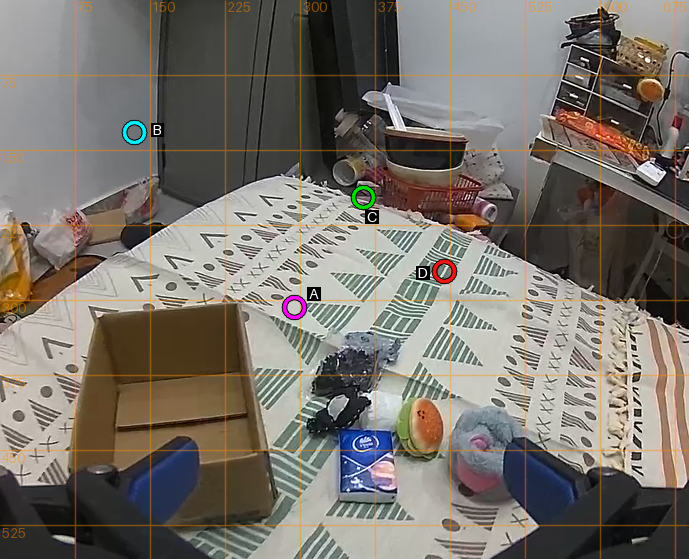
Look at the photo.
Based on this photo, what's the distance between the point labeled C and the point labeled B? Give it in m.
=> ~1.116 meters
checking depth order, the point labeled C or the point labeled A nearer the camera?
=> the point labeled A
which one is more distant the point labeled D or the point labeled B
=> the point labeled B
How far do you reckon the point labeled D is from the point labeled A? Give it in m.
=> ~0.254 meters
